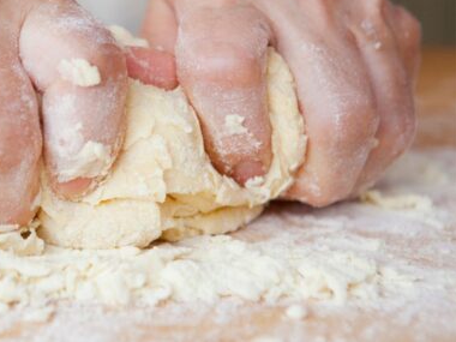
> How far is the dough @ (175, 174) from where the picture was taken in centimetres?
33.5 centimeters.
